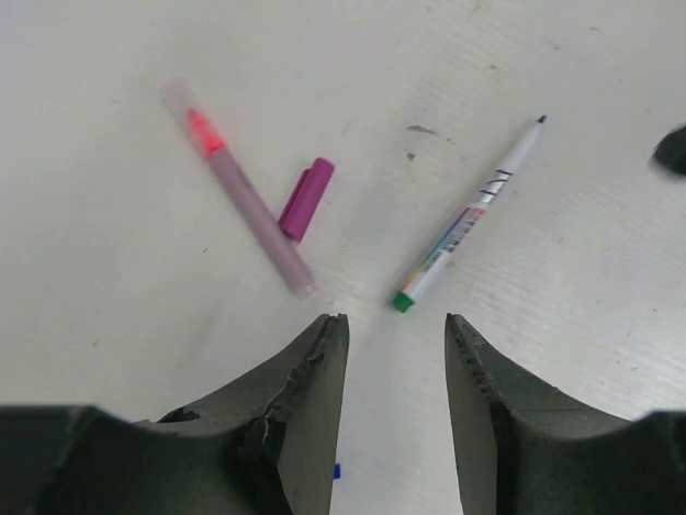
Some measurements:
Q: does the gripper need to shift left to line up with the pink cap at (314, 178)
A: yes
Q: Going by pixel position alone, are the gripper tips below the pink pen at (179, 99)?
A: Yes.
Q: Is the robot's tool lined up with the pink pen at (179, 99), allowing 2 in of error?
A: no
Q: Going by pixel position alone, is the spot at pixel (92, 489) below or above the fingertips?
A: In the photo, the spot at pixel (92, 489) is below the fingertips.
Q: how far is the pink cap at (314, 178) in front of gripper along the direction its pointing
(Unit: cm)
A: 10.0 cm or so.
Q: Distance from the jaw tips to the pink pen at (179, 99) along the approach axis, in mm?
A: Roughly 129 mm ahead of the tips.
